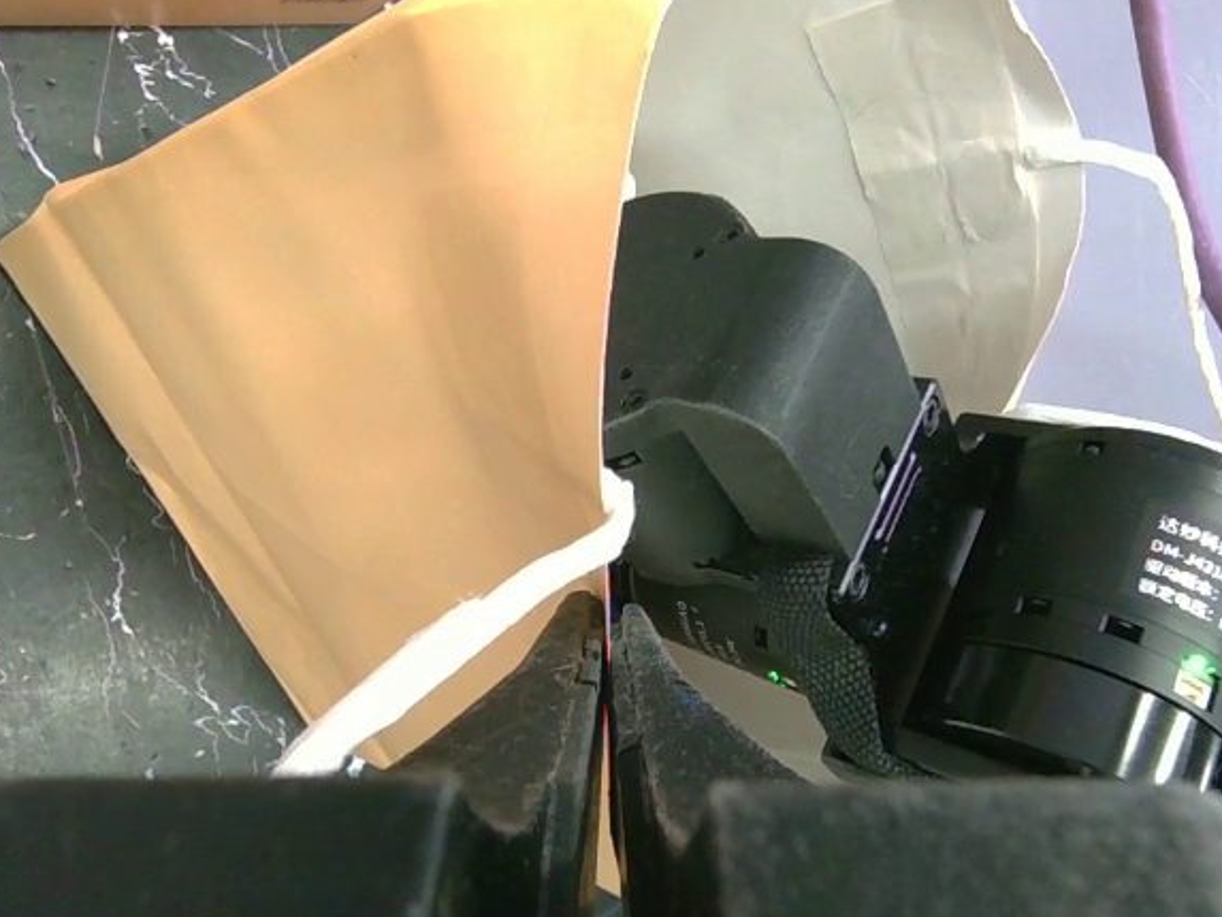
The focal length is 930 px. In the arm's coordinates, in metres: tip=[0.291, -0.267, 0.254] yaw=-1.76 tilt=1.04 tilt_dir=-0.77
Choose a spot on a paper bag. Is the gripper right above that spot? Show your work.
Paper bag: at (318, 286)
Where the gripper would land: (146, 521)
Offset right in the image: about -0.020 m (measured parallel to the ground, though from here the point appears right of the landing spot)
Offset up in the image: about 0.058 m
Image right, in the arm's axes = (cos(yaw), sin(yaw)) = (cos(-1.76), sin(-1.76)) = (-0.188, -0.982)
Image up, in the arm's axes = (-sin(yaw), cos(yaw)) = (0.982, -0.188)
Move = offset right * image right + offset up * image up = -0.020 * (-0.188, -0.982) + 0.058 * (0.982, -0.188) = (0.061, 0.009) m
Goal = tip + move = (0.291, -0.267) + (0.061, 0.009) = (0.352, -0.258) m
Length of the move = sqrt(0.061^2 + 0.009^2) = 0.062 m
Lined up (within 0.02 m)? 0.062 >= 0.02, so no
